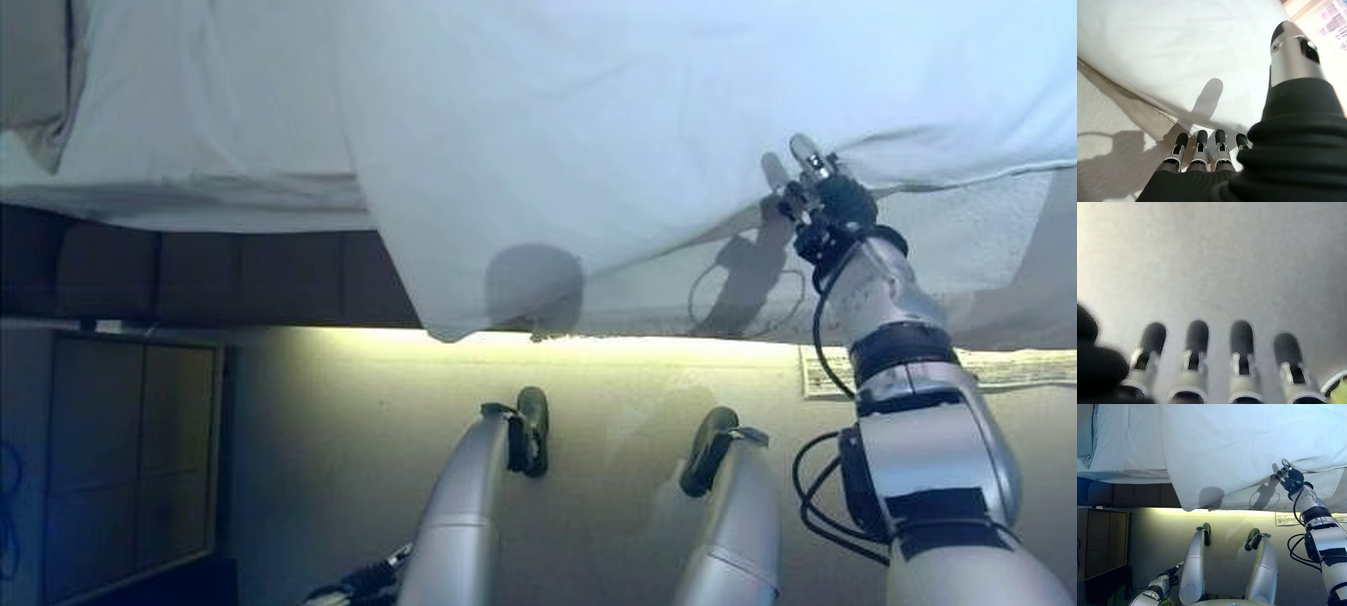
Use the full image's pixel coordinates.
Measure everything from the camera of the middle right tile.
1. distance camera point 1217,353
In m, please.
Somewhere near 0.605 meters.
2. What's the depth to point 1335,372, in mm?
Point 1335,372 sits about 660 millimeters away.
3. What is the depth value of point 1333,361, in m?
The camera is 0.651 meters from point 1333,361.
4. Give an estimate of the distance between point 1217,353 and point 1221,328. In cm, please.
Estimated: 5.6 centimeters.
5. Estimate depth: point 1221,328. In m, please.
0.587 meters, roughly.
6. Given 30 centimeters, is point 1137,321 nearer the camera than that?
no
